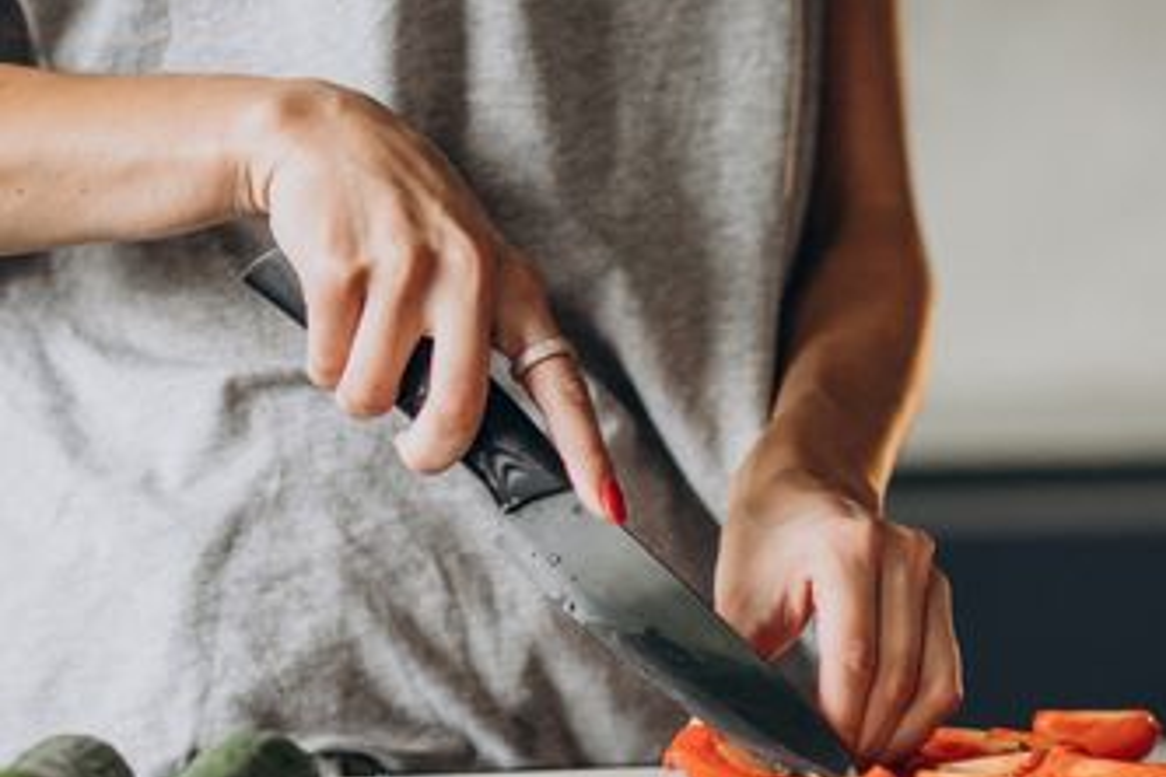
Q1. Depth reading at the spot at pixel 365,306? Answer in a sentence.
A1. I'd estimate 148 cm.

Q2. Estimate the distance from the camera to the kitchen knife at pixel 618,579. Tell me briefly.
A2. Estimated at 153 cm.

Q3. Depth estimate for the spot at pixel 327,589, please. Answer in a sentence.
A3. That's 168 cm.

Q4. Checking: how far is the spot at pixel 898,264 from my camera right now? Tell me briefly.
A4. 184 cm.

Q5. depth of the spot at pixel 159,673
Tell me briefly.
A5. 166 cm, roughly.

